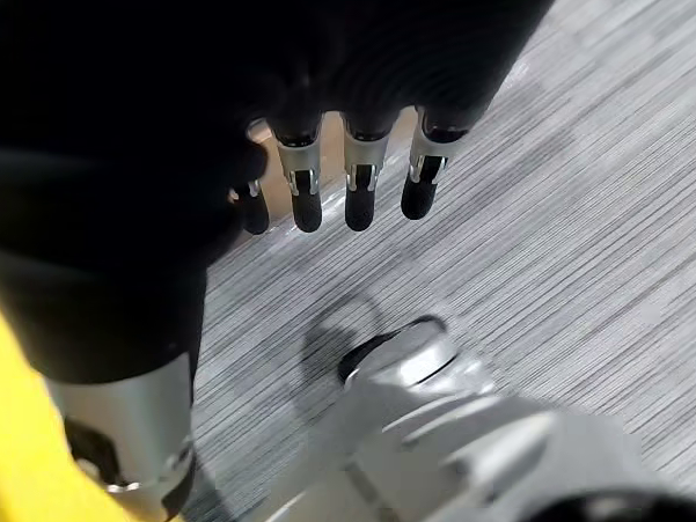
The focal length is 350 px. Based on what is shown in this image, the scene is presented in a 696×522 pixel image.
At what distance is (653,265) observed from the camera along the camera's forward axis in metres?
0.54

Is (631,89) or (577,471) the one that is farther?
(631,89)

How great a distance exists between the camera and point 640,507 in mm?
138

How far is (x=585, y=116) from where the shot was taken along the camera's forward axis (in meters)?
0.58

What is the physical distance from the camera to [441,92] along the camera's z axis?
81mm

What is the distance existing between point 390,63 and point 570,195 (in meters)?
0.60

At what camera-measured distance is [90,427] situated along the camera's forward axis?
6.3 cm

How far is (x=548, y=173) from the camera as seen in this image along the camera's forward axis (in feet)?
1.87

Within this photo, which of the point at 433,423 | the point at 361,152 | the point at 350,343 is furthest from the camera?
the point at 350,343

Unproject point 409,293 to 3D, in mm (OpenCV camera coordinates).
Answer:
(93, 50, 537)

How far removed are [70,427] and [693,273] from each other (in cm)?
73.3

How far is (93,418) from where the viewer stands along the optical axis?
0.203 ft

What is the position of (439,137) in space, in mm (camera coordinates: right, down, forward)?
(30, -40, 118)

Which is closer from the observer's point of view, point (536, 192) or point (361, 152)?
point (361, 152)

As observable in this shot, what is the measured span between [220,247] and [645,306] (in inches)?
25.83

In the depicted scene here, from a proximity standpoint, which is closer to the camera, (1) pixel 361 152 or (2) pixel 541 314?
(1) pixel 361 152

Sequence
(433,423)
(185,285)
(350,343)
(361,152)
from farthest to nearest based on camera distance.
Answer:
(350,343), (433,423), (361,152), (185,285)

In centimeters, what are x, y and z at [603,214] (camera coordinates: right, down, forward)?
(38.9, -7.0, 55.3)

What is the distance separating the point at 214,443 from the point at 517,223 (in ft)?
1.89

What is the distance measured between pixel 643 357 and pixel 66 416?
66.8 centimetres

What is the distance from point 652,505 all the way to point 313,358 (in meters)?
0.43

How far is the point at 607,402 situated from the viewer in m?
0.50

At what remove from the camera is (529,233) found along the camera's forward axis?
551mm
